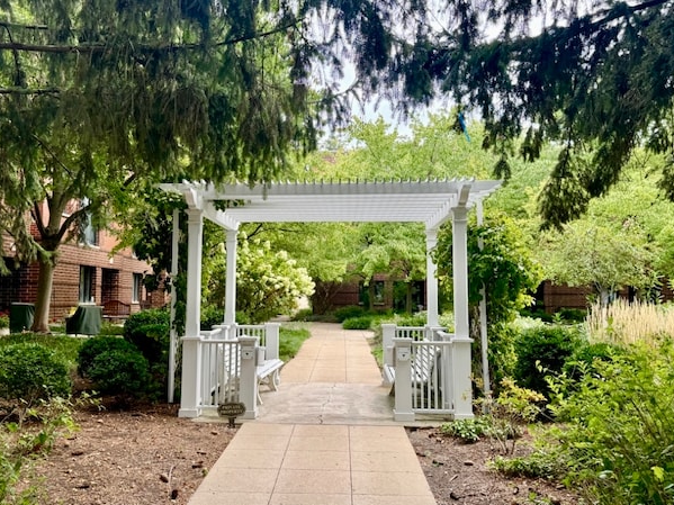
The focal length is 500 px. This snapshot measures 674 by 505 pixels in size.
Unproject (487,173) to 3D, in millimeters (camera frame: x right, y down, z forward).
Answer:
(4352, -2273, 14382)

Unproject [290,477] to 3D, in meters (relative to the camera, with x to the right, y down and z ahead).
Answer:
(-0.38, 1.85, 4.12)

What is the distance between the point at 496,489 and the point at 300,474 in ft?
5.16

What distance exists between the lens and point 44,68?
12.7 feet

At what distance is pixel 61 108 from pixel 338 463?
356cm

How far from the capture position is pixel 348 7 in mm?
2993

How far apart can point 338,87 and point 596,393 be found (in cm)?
258

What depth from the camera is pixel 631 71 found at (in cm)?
271

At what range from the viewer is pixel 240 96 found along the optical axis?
132 inches

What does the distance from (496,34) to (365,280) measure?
1923 cm

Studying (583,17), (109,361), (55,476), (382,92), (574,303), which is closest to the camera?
(583,17)

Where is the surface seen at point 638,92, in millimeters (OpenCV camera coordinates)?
(1659, -879, 2730)

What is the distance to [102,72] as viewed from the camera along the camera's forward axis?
3.15m

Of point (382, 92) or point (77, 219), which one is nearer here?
point (382, 92)

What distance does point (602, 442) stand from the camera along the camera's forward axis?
2.75 meters

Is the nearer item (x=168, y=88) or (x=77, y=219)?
(x=168, y=88)

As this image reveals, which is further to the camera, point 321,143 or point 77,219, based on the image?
point 77,219

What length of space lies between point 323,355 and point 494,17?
9.82 metres

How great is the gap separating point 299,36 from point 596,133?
1971 millimetres

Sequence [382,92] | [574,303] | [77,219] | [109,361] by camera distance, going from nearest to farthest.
[382,92]
[109,361]
[77,219]
[574,303]

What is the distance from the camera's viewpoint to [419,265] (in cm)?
1668

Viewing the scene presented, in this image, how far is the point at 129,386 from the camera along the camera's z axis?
250 inches

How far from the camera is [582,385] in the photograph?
309cm
